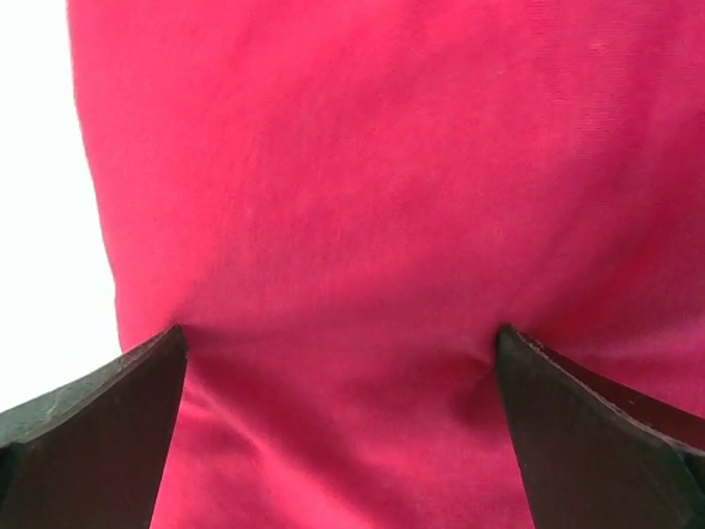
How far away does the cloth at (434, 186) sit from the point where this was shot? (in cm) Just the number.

13.7

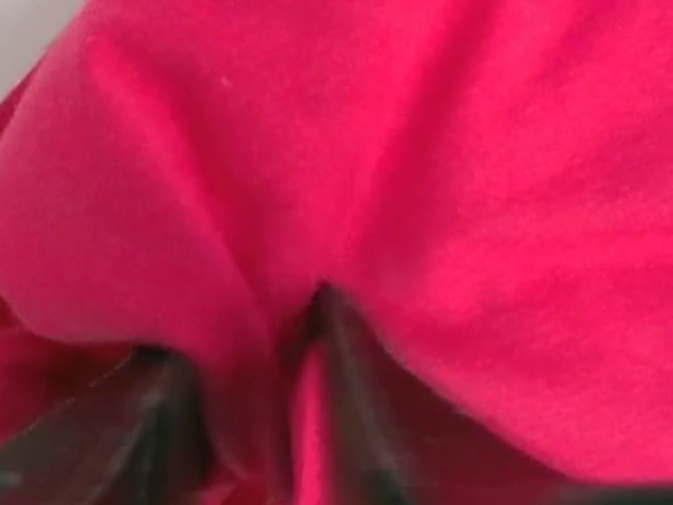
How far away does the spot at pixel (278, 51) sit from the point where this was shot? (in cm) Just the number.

11.5

